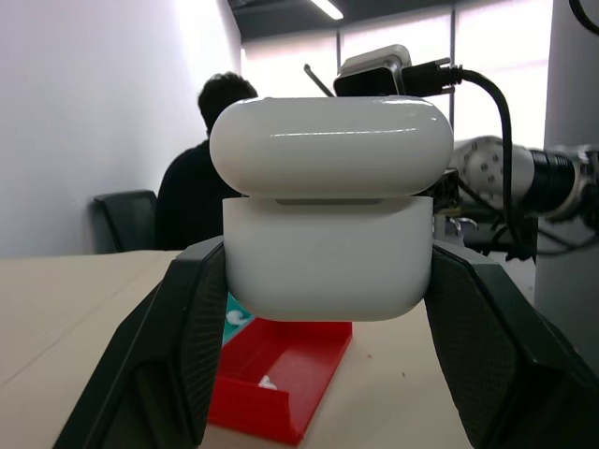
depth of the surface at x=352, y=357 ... 350 mm
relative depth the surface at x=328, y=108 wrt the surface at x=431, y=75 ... -130 mm
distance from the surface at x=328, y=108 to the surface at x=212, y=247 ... 43 mm
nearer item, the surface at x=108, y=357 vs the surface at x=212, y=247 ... the surface at x=108, y=357
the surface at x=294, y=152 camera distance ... 76 mm
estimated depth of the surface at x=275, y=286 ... 87 mm
